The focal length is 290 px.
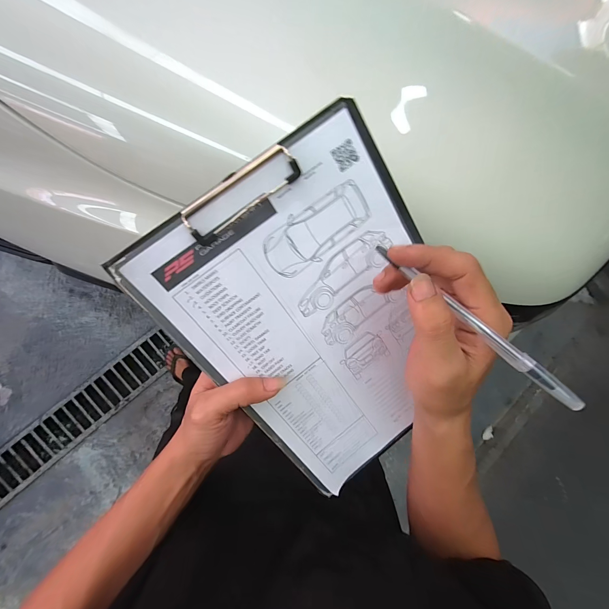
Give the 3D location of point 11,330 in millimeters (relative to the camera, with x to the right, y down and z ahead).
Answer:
(-1306, 115, 1273)

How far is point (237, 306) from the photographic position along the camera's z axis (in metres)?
0.241

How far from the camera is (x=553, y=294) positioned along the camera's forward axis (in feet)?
1.631

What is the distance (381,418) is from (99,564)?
0.285 metres

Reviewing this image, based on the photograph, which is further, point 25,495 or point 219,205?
point 25,495

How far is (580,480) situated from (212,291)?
64.28 inches

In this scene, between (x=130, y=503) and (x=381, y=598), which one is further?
(x=130, y=503)

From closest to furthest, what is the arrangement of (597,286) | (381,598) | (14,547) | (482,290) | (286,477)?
(482,290) → (381,598) → (286,477) → (14,547) → (597,286)

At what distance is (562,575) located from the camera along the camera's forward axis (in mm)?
1065

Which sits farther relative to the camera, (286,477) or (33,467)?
(33,467)

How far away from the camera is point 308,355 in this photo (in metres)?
0.271

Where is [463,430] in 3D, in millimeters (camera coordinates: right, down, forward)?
(131, 103, 239)

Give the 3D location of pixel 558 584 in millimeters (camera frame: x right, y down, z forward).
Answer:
(909, 1001, 1047)

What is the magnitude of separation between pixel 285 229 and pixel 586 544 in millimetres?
1623

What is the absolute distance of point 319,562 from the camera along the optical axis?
9.58 inches

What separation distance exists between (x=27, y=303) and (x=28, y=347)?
0.642ft

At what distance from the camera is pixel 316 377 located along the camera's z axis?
27.8cm

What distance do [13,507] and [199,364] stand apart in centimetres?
170.1

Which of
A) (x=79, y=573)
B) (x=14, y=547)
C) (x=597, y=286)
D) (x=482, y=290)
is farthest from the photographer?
(x=597, y=286)

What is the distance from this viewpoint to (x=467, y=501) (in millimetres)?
275

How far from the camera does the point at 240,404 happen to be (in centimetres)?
23.9

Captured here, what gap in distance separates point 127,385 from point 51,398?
11.83 inches

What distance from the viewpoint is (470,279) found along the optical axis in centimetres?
18.6
